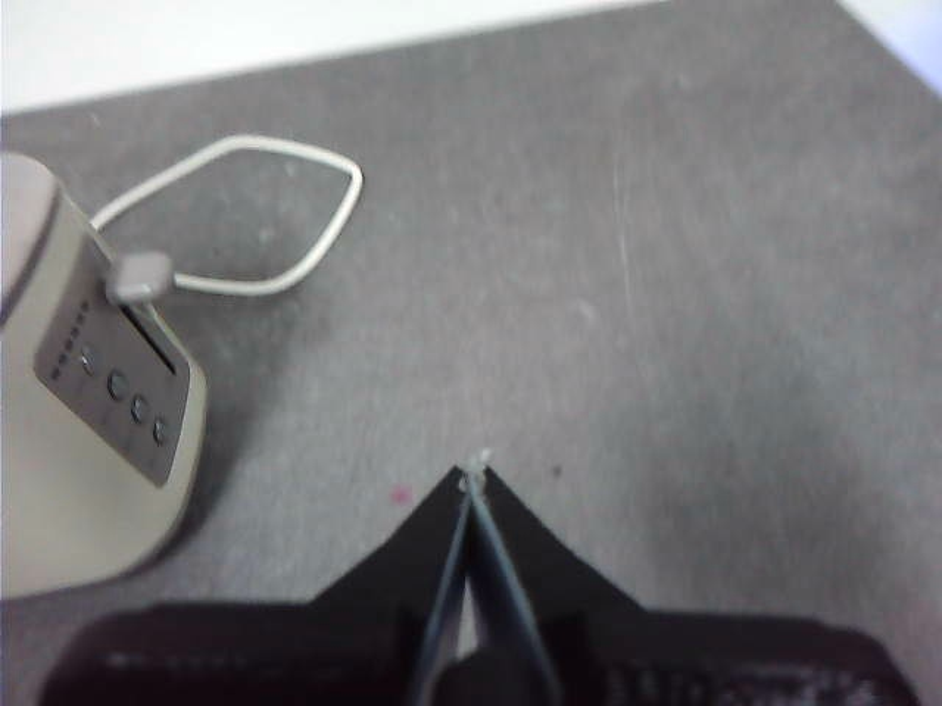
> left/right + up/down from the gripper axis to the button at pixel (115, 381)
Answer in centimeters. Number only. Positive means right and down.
[-16.8, 5.2]
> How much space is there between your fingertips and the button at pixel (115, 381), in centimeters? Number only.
24.2
